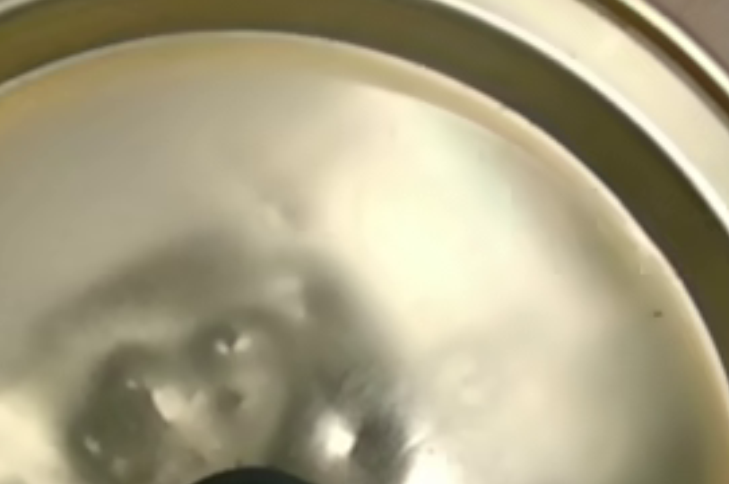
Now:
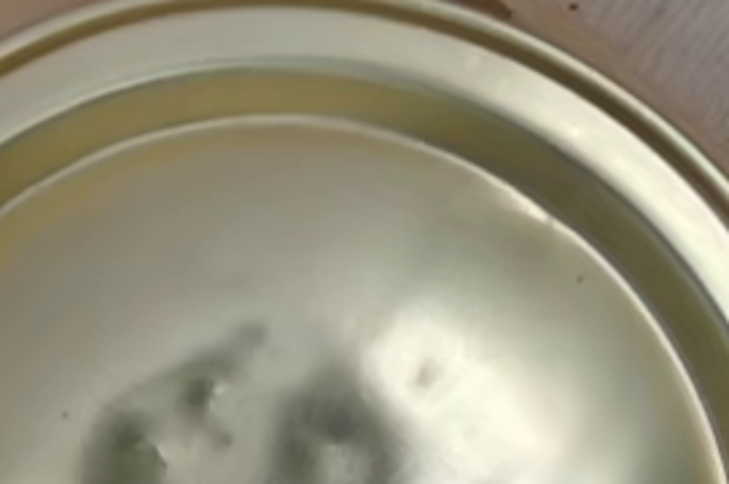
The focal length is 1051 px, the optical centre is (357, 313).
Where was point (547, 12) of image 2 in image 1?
hidden
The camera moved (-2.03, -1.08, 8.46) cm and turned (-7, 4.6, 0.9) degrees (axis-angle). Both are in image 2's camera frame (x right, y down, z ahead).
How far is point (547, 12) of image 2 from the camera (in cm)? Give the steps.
In image 1: hidden, so can't triangulate
Depth ≈ 21.2 cm
